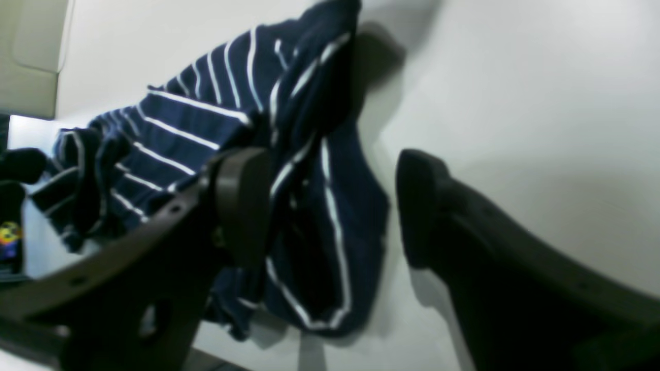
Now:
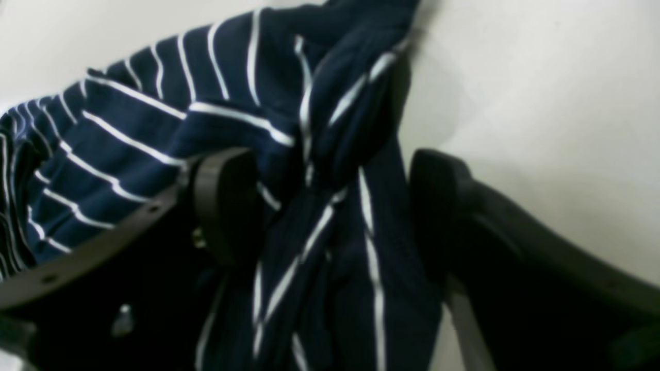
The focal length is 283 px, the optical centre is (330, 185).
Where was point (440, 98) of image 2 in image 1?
[464, 37]
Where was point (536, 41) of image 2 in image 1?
out of view
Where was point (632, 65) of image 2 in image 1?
out of view
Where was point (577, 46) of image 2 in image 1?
out of view
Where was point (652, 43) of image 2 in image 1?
out of view
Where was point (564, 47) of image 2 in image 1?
out of view
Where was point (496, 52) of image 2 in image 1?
out of view
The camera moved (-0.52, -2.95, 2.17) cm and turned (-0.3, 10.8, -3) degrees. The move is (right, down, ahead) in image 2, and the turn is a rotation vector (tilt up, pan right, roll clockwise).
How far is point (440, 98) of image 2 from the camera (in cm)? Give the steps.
Same point in image 1: (464, 37)
Lens distortion: small
Without the rotation = (464, 37) rotated by (0.3, -10.8, 3) degrees = (411, 51)
Parallax in y = 51 - 98 = -47 px
Pixels from centre = 51 - 185 = -134 px
Depth = (focal length * move down - pixels from centre * move ahead) / parallax = (283 * (-2.95) - (-134) * 2.17) / (-47) = (-834.85 - (-290.78)) / (-47) = -544.07 / (-47) = 11.6 cm
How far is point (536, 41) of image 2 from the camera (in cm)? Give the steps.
Same point in image 1: out of view, so can't triangulate
Depth by eye ~ 10.3 cm
